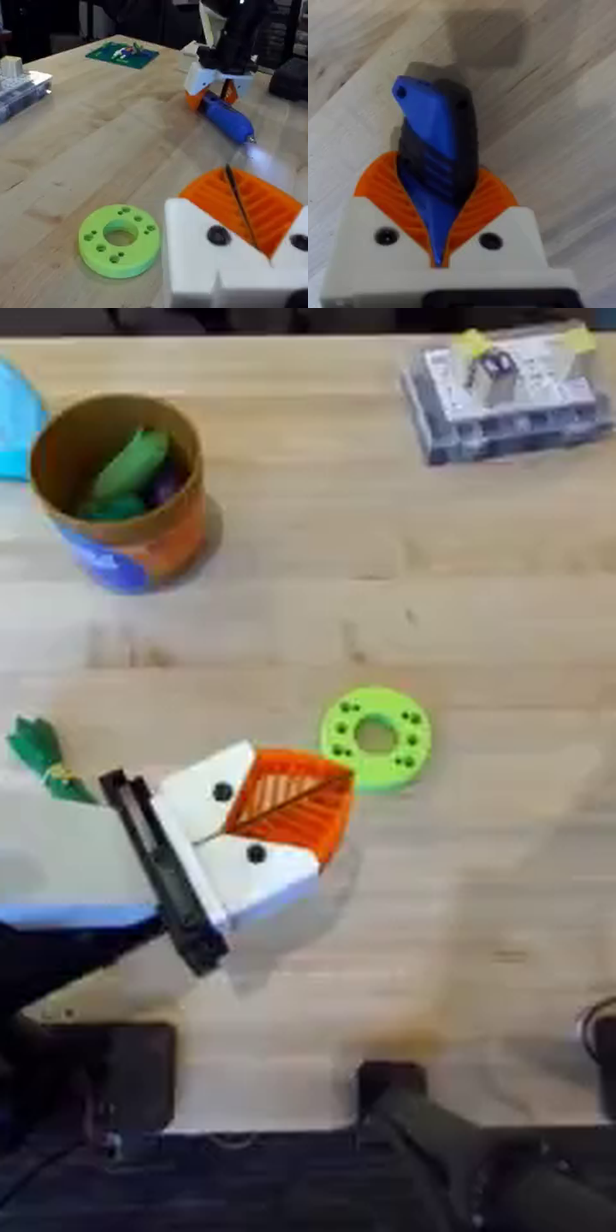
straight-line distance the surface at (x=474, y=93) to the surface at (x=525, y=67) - 3.4 cm
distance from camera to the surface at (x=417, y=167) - 16.8 cm
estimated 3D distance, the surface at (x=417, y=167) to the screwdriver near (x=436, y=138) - 2.0 cm
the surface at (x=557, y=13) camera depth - 17.8 cm
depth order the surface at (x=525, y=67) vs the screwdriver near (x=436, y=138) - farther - The surface at (x=525, y=67)
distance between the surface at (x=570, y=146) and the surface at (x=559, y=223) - 6.1 cm
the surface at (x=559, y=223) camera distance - 23.7 cm
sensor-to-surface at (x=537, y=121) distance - 20.5 cm
